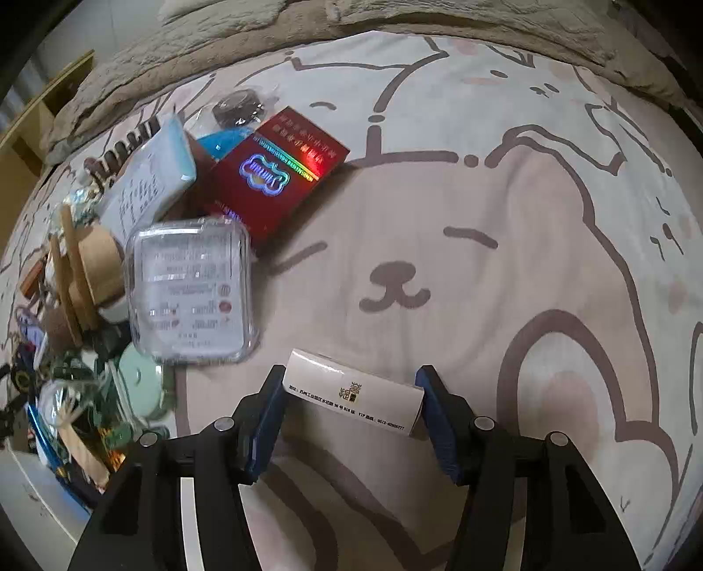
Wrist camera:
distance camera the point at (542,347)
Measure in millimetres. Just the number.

126

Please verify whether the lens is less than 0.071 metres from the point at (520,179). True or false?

False.

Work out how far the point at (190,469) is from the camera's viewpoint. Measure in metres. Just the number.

0.060

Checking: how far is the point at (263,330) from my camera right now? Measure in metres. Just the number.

0.153

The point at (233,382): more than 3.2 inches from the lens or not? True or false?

True.

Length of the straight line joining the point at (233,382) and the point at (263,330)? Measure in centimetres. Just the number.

3.6

